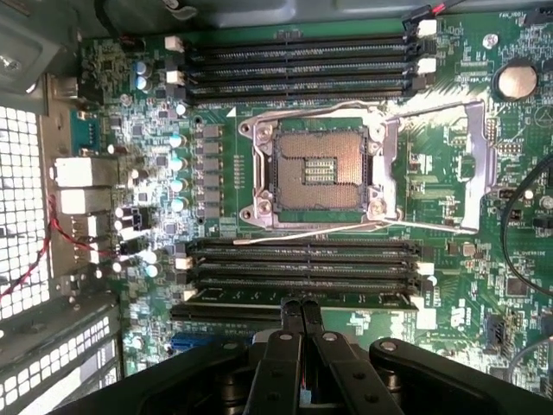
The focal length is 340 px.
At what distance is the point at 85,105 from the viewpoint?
22.7 cm

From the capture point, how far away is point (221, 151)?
22.1 centimetres

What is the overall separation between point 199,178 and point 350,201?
0.10m

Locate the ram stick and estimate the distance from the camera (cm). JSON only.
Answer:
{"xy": [261, 296], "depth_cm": 21.2}

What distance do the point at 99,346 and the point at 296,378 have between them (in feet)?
0.63

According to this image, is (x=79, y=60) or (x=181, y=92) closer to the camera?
(x=181, y=92)

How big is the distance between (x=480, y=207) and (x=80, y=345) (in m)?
0.23

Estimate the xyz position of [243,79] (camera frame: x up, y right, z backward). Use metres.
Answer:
(0.083, -0.021, -0.213)

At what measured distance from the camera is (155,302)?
239mm

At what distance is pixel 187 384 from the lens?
8.6 centimetres

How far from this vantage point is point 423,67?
7.36 inches

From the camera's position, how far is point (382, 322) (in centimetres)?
21.9

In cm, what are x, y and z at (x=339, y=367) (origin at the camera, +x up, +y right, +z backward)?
(-4.0, 1.6, -8.7)

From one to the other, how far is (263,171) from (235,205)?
0.03 m

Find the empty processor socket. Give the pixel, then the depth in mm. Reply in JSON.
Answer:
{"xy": [319, 173], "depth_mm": 214}

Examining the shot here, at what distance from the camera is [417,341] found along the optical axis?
217 millimetres

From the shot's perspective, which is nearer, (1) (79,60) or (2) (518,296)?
(2) (518,296)

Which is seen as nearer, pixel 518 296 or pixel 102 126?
pixel 518 296

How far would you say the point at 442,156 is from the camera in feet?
0.67
